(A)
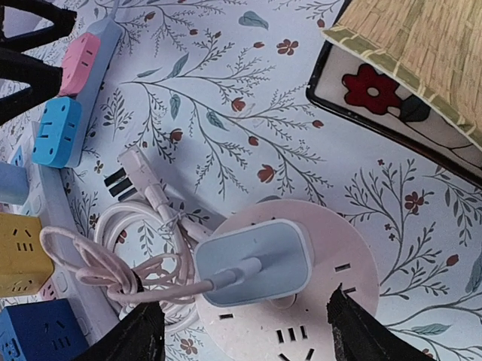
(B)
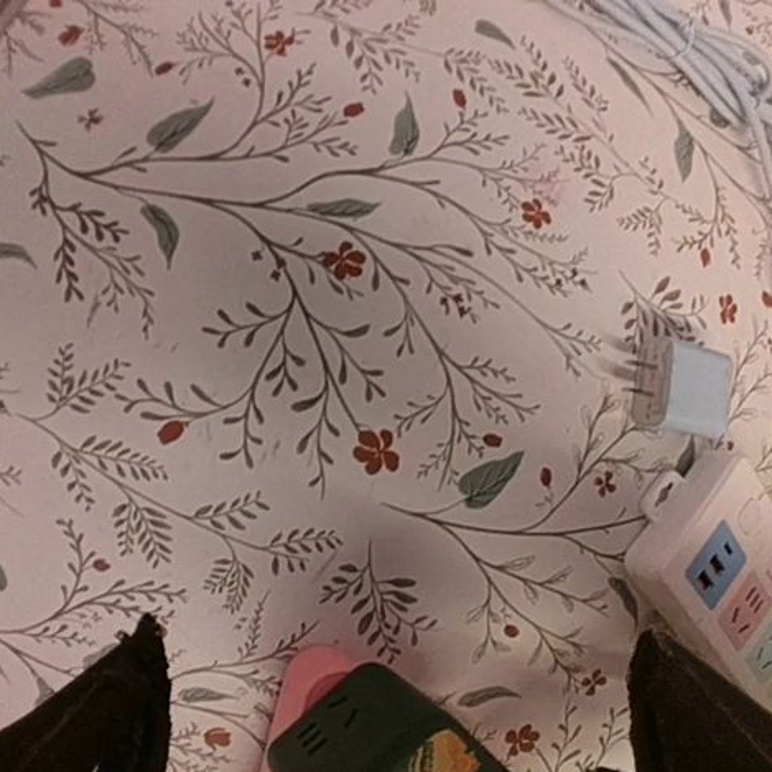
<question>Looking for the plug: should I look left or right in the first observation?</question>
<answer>left</answer>
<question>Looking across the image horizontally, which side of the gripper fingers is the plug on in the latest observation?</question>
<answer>right</answer>
